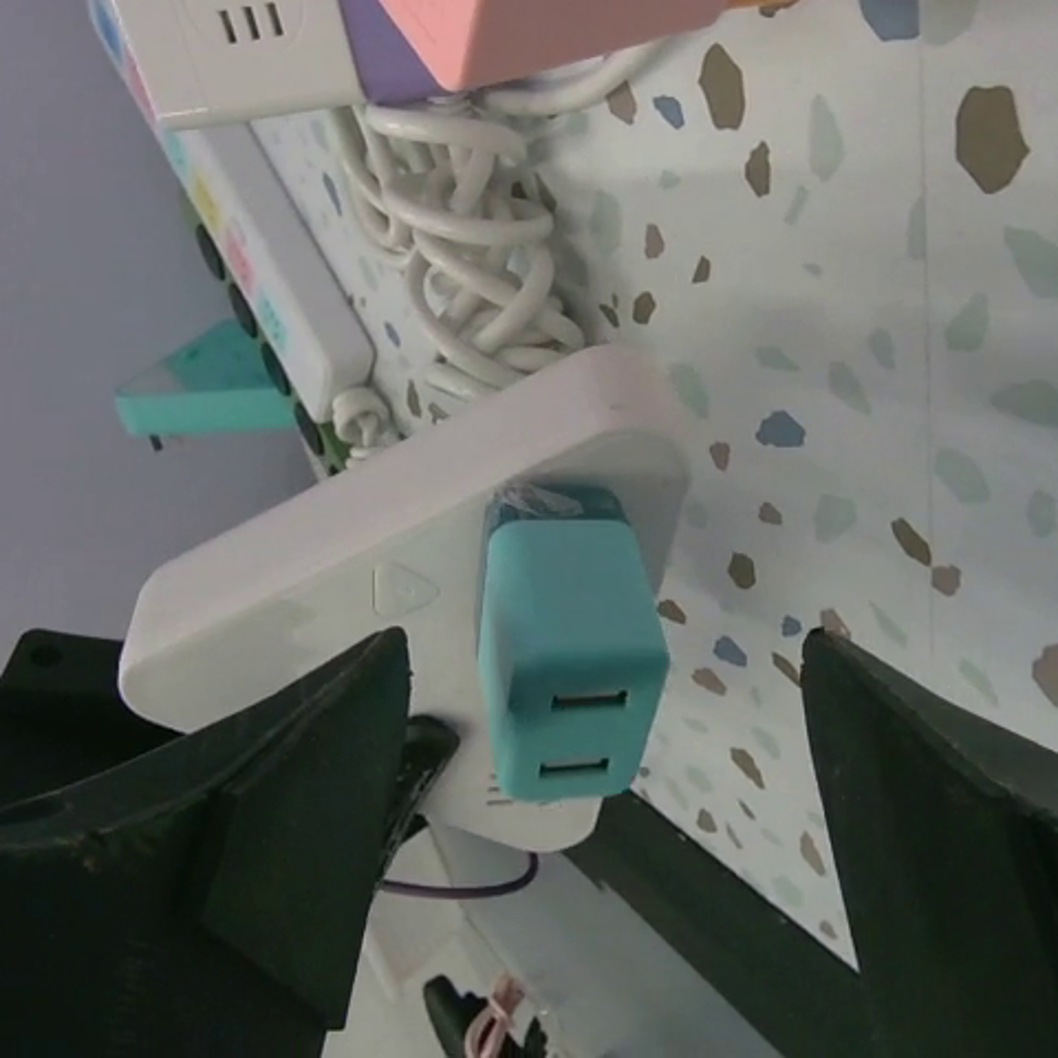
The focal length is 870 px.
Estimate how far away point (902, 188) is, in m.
0.180
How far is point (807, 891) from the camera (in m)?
0.350
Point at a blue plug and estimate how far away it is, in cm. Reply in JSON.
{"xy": [574, 651], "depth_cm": 13.5}
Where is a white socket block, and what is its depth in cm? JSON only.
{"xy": [378, 549], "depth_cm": 16.9}
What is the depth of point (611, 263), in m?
0.272
